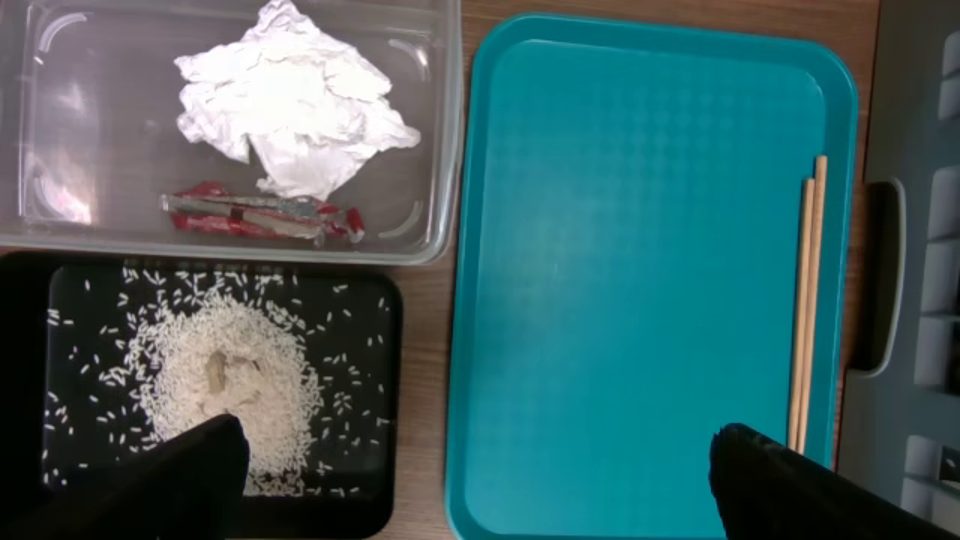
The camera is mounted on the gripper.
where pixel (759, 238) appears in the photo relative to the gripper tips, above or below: Above.
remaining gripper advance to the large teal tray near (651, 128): 0.322 m.
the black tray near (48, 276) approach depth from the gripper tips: 0.238 m.
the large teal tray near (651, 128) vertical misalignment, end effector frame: Up by 0.005 m.
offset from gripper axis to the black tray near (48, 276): Left by 0.311 m and down by 0.084 m.
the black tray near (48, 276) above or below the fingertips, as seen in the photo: Above.
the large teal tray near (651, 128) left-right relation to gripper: Right.
